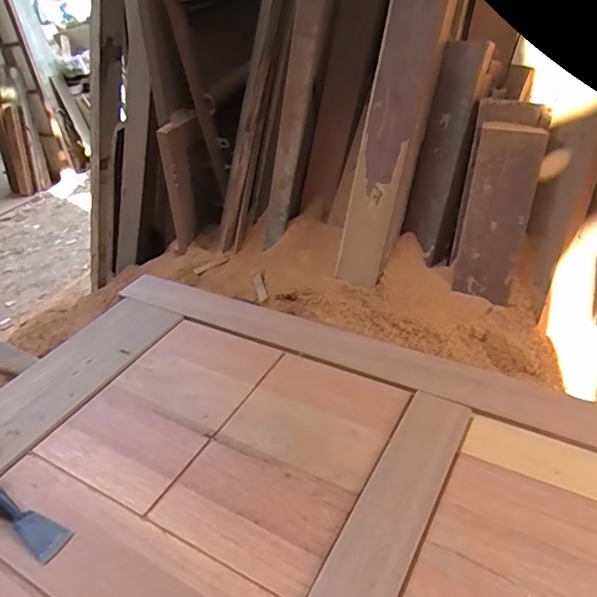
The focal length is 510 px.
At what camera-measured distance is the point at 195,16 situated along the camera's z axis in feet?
4.541

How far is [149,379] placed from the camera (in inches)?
42.26

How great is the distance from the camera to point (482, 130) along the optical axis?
104.3cm

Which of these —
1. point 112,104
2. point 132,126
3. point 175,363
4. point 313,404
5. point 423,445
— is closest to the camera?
point 423,445

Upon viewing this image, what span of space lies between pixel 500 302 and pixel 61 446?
0.950m

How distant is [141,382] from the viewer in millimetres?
1065

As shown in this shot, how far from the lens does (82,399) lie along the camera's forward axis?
3.390 feet

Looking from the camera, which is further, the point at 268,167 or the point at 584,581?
the point at 268,167

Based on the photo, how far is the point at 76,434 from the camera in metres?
0.964

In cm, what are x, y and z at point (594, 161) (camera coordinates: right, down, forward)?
(56.1, -26.0, 96.1)

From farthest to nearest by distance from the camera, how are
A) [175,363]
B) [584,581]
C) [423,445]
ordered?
[175,363] > [423,445] > [584,581]

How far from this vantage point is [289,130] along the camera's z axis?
1305 millimetres

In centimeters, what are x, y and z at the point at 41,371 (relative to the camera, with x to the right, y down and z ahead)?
(-56.5, 16.0, 111.3)

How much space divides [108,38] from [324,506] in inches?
70.91

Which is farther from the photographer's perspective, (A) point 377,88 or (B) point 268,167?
(B) point 268,167

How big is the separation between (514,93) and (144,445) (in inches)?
40.95

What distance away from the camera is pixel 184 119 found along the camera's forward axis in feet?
4.864

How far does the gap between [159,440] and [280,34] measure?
103.5 cm

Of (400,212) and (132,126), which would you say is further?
(132,126)

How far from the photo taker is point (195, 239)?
172.3cm

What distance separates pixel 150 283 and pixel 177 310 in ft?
0.493

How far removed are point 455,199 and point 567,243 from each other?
0.803 feet

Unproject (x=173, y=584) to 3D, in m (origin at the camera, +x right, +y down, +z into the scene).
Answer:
(-0.178, 0.408, 0.724)
